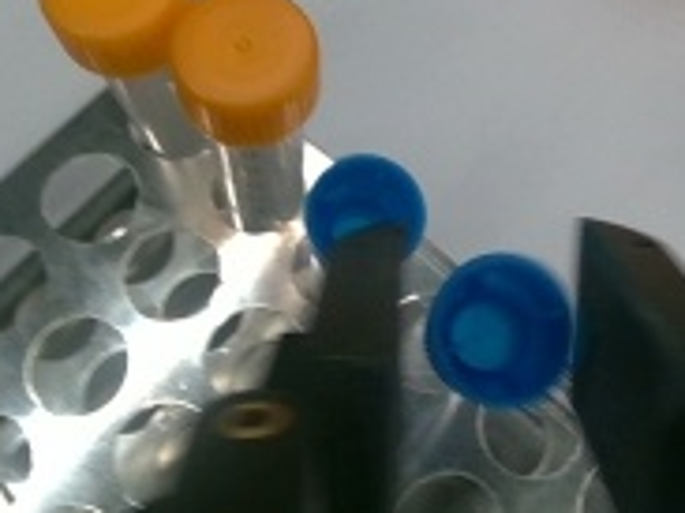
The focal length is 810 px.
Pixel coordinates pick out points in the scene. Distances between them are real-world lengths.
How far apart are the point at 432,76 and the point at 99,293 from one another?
0.134 meters

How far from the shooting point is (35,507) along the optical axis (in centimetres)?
14.9

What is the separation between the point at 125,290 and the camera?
0.520 feet

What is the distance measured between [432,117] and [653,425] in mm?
182

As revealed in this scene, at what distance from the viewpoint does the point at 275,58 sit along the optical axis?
0.368 ft

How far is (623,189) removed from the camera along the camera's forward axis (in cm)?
23.6

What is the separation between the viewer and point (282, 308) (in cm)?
15.5

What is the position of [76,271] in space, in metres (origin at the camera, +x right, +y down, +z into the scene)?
(-0.050, 0.003, 0.160)

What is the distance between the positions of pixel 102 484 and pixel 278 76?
0.082 meters

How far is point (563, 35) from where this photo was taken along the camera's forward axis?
253mm

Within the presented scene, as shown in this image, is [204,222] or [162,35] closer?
[162,35]

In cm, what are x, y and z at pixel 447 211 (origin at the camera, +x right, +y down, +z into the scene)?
(3.1, -1.3, 23.7)

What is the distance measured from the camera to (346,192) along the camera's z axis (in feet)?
0.295

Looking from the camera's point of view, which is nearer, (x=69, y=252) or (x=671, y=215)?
(x=69, y=252)

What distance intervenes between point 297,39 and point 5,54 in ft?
0.587

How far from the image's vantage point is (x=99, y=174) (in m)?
0.166
